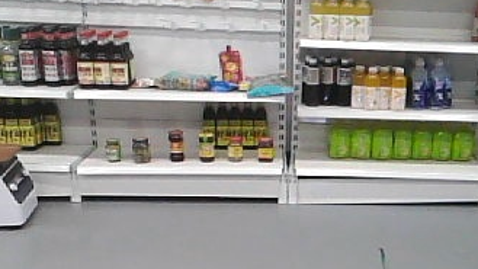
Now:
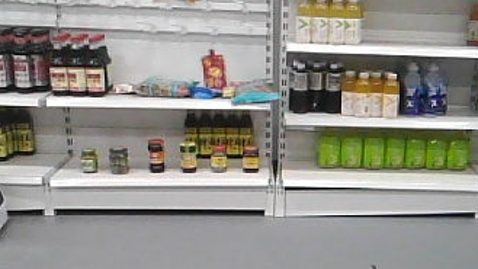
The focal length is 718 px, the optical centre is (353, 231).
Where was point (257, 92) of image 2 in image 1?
[272, 85]
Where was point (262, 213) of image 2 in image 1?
[276, 200]
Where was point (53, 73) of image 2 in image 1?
[79, 67]
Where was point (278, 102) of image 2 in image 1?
[291, 95]
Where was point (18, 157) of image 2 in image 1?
[46, 147]
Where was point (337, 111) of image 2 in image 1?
[348, 104]
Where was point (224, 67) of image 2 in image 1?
[240, 62]
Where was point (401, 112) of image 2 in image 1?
[408, 105]
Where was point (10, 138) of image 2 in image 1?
[39, 129]
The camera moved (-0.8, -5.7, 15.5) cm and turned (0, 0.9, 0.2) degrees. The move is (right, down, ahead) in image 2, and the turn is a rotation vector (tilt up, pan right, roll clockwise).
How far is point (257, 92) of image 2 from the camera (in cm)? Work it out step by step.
In image 1: (272, 85)
Lens distortion: small
With the camera's turn undone = (272, 85) rotated by (0, -0.9, -0.2) degrees = (260, 85)
Parallax in y = 85 − 92 = -7 px, too small to triangulate
Depth by eye ≈ 301.2 cm
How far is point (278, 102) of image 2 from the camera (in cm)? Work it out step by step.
In image 1: (291, 95)
Lens distortion: small
With the camera's turn undone = (291, 95) rotated by (0, -0.9, -0.2) degrees = (279, 95)
Parallax in y = 95 − 102 = -7 px, too small to triangulate
Depth by eye ≈ 322.1 cm
